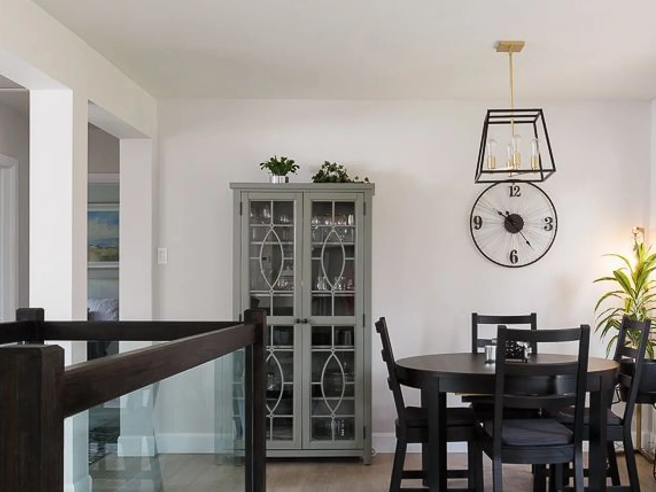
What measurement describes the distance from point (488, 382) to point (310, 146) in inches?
97.9

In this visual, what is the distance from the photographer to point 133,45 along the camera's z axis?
4.01m

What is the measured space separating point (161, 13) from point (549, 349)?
3136 millimetres

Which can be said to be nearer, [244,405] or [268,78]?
[244,405]

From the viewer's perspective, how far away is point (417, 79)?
4426 millimetres

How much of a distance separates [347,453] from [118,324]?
1.93 meters

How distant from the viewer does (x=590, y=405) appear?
3.20m

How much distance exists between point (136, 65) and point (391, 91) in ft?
5.22

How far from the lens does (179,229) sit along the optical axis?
508 centimetres

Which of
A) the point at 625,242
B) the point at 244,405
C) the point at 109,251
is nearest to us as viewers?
the point at 244,405

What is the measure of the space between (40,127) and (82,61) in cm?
43

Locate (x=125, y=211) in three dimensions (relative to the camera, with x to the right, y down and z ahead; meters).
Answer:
(-1.37, -0.23, 5.02)

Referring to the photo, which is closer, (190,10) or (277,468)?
(190,10)

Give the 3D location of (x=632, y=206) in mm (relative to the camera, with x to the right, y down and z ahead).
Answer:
(2154, -279, 4773)

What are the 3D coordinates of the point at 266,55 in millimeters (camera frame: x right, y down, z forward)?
(-331, -1063, 4074)

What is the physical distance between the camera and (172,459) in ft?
7.32

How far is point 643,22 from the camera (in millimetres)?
3340

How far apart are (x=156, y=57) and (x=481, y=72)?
1.89 meters

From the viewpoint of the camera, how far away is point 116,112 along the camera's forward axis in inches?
174

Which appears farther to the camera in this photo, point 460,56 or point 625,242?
point 625,242

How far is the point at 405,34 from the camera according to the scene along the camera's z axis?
364 centimetres

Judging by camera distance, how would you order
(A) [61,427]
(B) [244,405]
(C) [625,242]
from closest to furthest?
(A) [61,427] < (B) [244,405] < (C) [625,242]

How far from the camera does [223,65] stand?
429 centimetres
